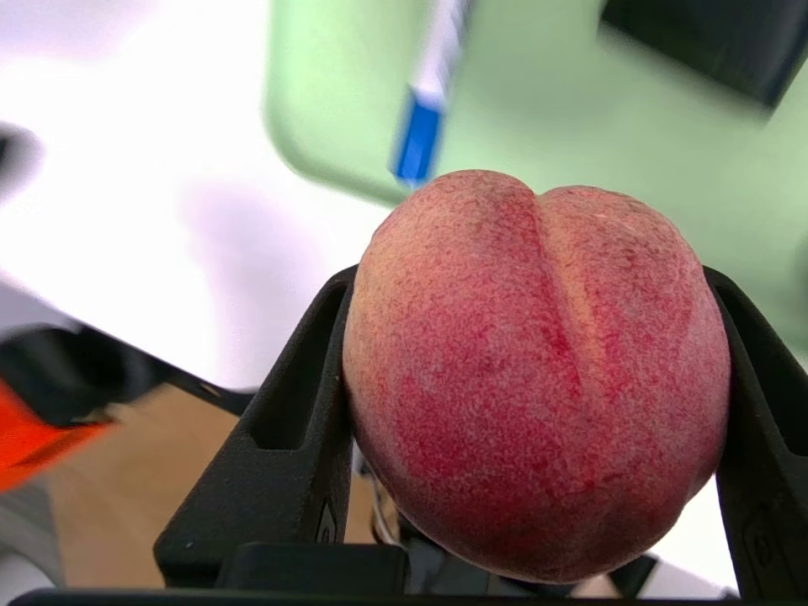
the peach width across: 2.4 inches.
